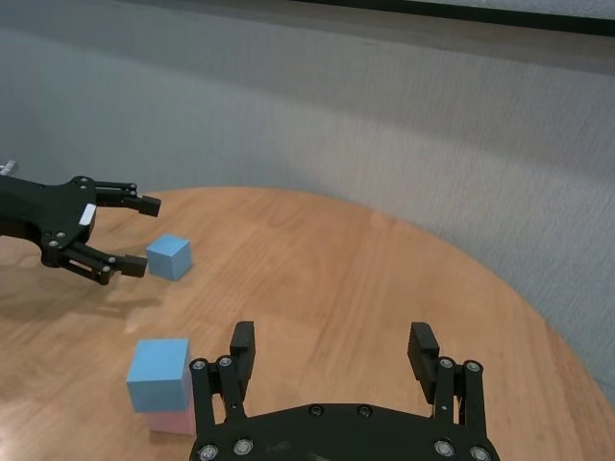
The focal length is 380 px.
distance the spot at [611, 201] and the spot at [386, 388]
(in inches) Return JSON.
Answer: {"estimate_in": 11.6}
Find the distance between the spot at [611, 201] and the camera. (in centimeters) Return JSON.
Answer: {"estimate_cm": 36.8}
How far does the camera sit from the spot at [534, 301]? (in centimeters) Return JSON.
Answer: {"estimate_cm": 45.2}
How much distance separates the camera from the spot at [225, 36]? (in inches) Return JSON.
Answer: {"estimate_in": 21.3}
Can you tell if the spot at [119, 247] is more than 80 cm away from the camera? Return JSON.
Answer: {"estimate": false}
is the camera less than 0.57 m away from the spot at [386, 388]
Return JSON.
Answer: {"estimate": true}
